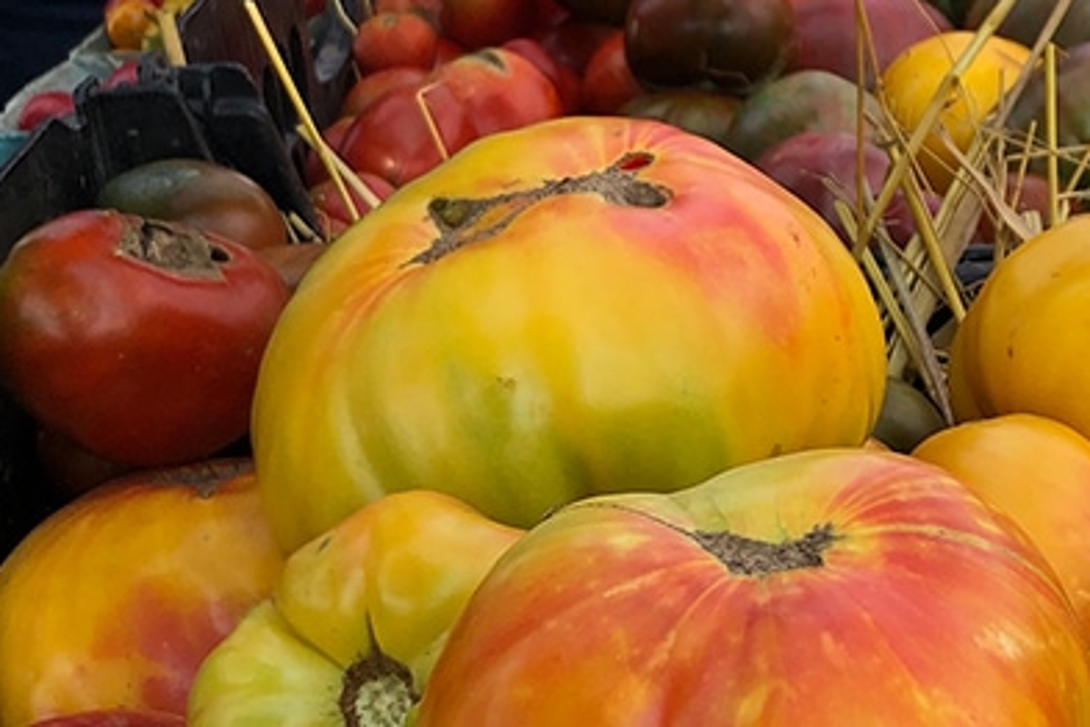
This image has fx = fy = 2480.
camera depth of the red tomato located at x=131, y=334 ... 0.59 m.
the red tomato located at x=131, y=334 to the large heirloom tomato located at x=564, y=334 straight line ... 0.15 m.
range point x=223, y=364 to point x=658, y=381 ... 0.15 m.
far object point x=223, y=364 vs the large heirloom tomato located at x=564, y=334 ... Point x=223, y=364.
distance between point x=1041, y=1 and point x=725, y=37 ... 0.15 m.
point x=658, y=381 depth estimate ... 0.49 m.
